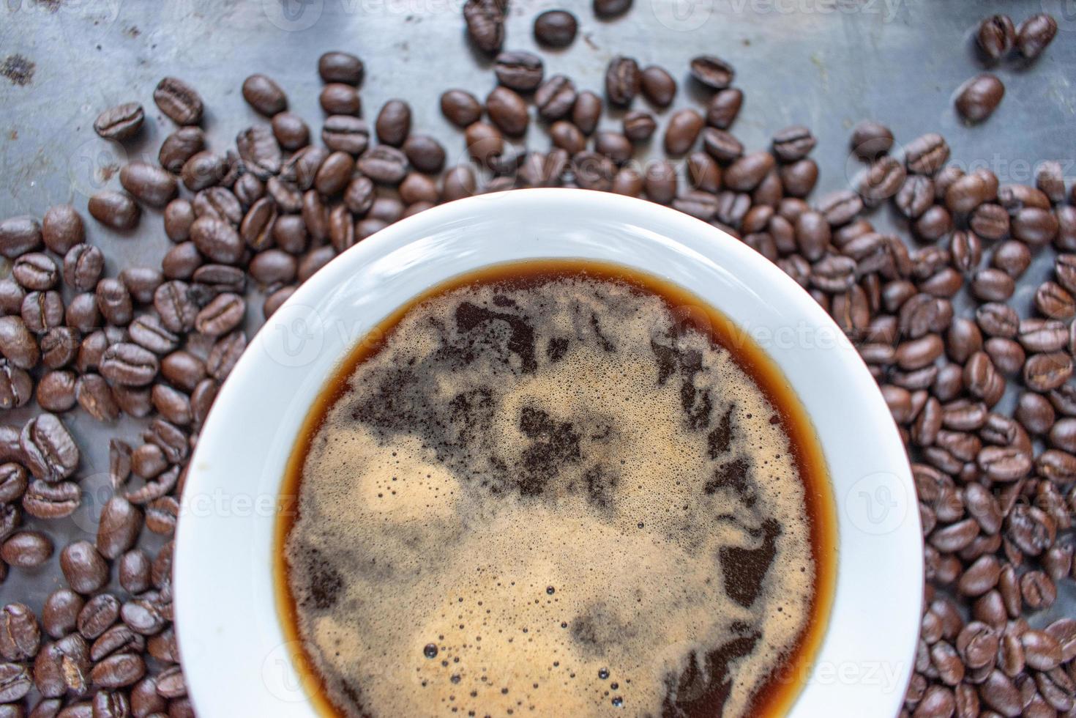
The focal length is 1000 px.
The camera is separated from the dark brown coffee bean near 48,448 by 192 mm.
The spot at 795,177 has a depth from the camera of 200 mm.
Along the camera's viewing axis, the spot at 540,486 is 167 mm out.
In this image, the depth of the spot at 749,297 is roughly 160 mm.
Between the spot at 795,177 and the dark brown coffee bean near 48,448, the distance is 156 mm.
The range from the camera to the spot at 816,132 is 205 mm.
